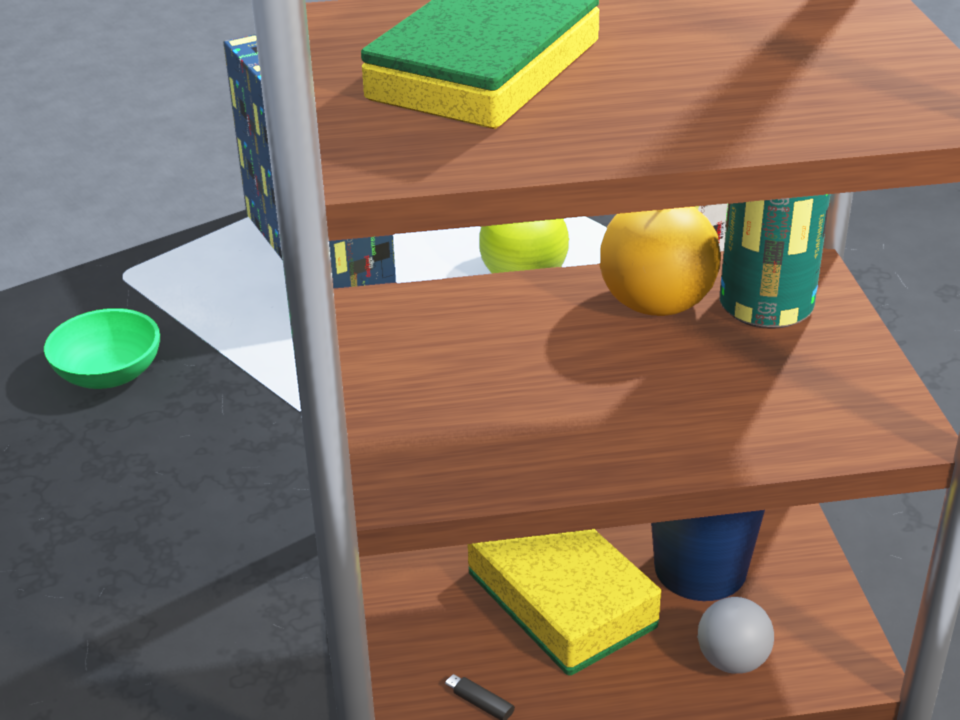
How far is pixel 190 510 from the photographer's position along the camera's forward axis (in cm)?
97.0

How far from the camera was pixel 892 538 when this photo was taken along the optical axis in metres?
0.934

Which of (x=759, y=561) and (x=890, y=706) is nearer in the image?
(x=890, y=706)

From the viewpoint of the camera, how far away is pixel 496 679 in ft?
2.701

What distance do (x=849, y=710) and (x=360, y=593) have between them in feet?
0.981

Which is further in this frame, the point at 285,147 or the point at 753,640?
the point at 753,640

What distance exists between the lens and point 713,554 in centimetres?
84.0

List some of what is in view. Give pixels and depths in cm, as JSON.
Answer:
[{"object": "ball", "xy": [735, 635], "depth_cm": 79.7}, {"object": "sponge", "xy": [476, 56], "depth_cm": 62.0}]

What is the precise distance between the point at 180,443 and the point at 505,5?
48.2 centimetres

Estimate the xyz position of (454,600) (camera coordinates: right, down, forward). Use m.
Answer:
(-0.015, 0.146, 0.874)

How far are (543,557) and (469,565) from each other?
0.175 ft

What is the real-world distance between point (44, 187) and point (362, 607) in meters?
2.354

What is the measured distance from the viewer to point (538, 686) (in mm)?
819

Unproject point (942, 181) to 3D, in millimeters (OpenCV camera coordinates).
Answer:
(194, -75, 604)

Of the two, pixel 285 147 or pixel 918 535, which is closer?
pixel 285 147

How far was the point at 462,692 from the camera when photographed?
80.8 cm

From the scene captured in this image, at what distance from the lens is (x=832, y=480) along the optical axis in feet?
2.285

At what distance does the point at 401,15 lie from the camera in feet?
2.357
